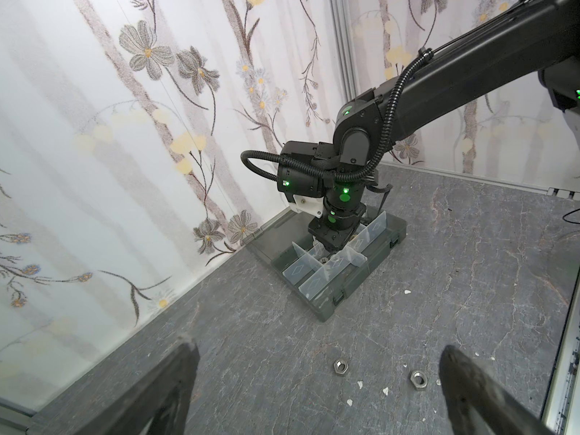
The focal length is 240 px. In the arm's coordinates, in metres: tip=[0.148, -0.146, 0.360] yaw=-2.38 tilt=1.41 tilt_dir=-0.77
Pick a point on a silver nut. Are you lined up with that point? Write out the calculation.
Silver nut: at (419, 379)
Going straight down, the gripper lands: below the picture
Gap right in the picture ≈ 0.081 m
Gap up in the picture ≈ 0.117 m
Picture right, in the arm's axes = (cos(yaw), sin(yaw)) = (cos(-2.38), sin(-2.38)) = (-0.724, -0.690)
Picture up, in the arm's axes = (-sin(yaw), cos(yaw)) = (0.690, -0.724)
Move = gap right · picture right + gap up · picture up = 0.081 · (-0.724, -0.690) + 0.117 · (0.690, -0.724) = (0.022, -0.141) m
Goal = tip + move = (0.148, -0.146) + (0.022, -0.141) = (0.170, -0.287) m
Length of the move = √(0.022² + (-0.141)²) = 0.143 m
Lined up (within 0.02 m)? 0.143 ≥ 0.02, so no
